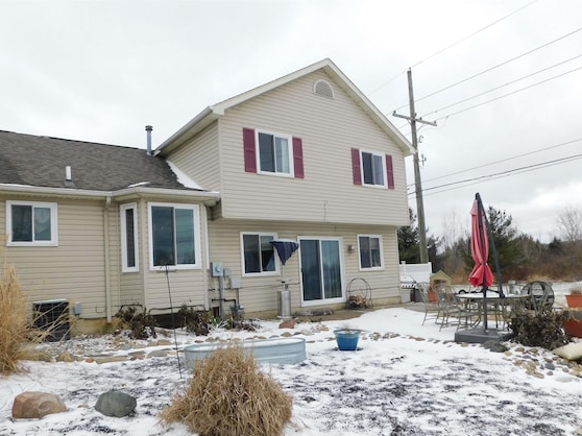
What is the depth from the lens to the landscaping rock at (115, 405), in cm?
331.4
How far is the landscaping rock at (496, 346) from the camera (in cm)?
589.1
